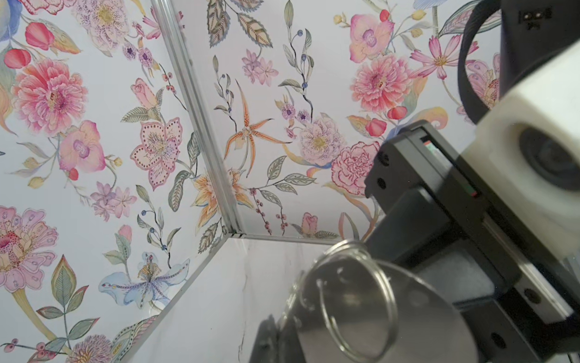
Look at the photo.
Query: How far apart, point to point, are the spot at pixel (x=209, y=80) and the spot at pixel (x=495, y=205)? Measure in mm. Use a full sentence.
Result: The segment joining the spot at pixel (x=209, y=80) and the spot at pixel (x=495, y=205) has a length of 775 mm.
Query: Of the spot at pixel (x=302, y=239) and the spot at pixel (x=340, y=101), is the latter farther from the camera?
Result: nope
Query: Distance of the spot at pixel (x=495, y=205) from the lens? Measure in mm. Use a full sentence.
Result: The image puts the spot at pixel (x=495, y=205) at a depth of 133 mm.
